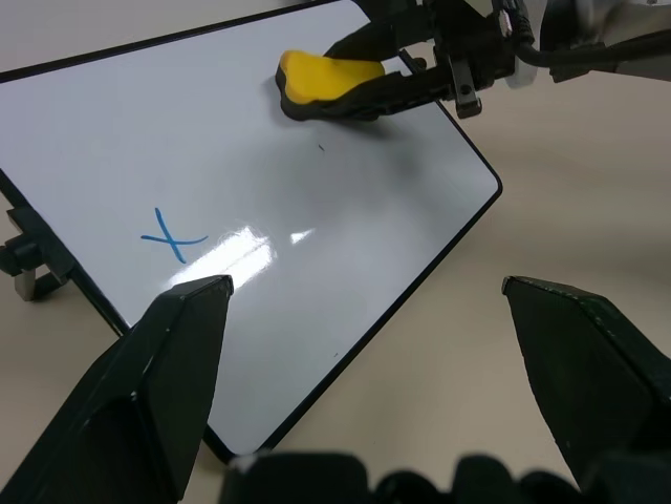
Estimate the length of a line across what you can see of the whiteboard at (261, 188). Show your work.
Physical span ≈ 19.0 cm
Endpoints: (148, 48), (372, 326)
Span in pixels = √((372 - 148)² + (326 - 48)²) = 357 px
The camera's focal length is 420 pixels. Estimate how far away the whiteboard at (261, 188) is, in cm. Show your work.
Distance = focal length × physical span / span in pixels = 420 × 19.0 / 357 = 22.4 cm
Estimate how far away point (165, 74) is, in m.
0.216
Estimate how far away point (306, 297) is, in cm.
21.1
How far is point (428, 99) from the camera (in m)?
0.232
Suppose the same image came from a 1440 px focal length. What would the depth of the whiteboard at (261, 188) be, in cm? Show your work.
Distance = focal length × physical span / span in pixels = 1440 × 19.0 / 357 = 76.6 cm
